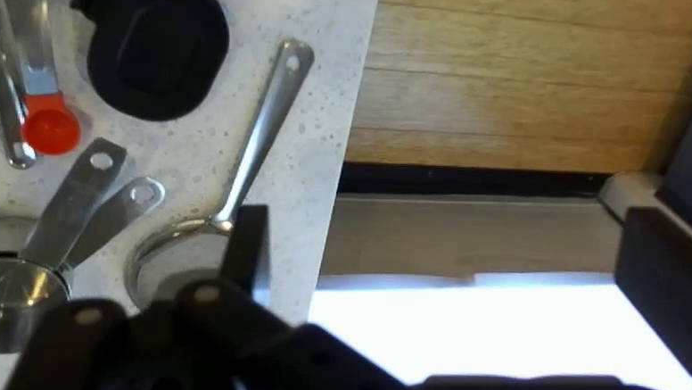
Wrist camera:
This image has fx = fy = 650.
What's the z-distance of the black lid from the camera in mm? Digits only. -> 267
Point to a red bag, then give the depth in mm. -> No red bag in this image.
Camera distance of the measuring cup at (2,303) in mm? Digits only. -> 299
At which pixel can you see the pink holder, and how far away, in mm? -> Pink holder not visible.
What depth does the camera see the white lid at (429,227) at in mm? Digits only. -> No white lid visible.
